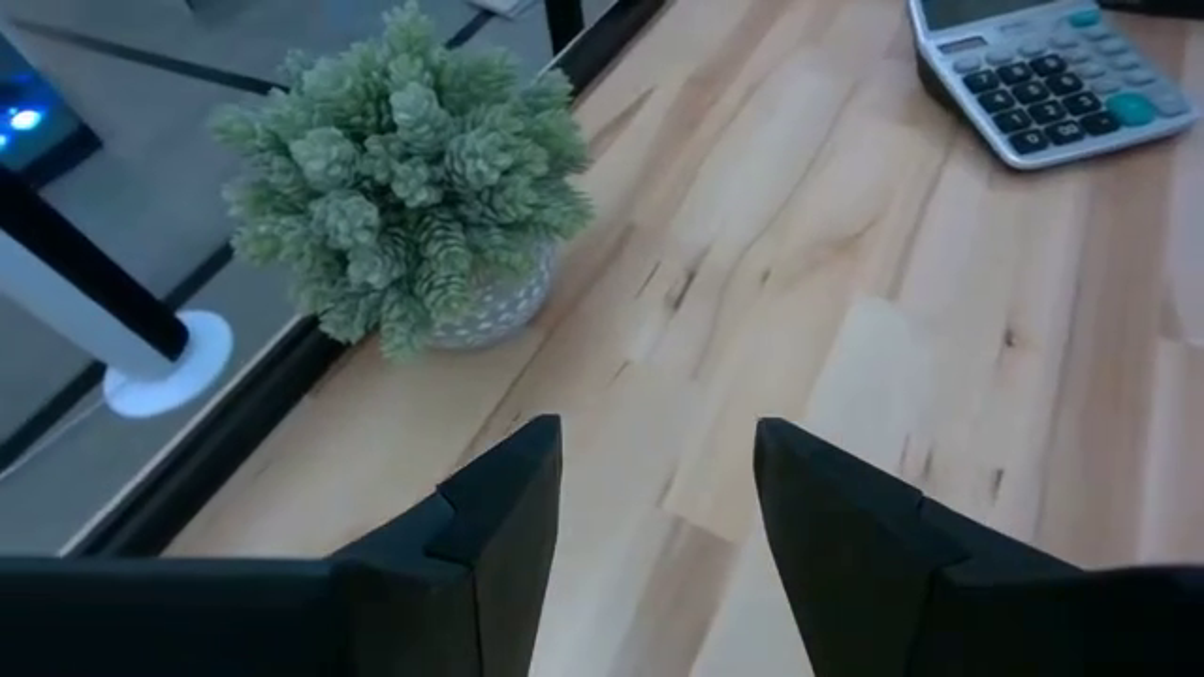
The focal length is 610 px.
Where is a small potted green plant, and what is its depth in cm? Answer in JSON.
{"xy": [403, 196], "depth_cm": 22.3}
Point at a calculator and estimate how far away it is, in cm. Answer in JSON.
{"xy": [1026, 62], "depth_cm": 37.8}
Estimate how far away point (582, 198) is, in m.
0.274
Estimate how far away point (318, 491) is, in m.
0.284
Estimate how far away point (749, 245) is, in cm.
34.4
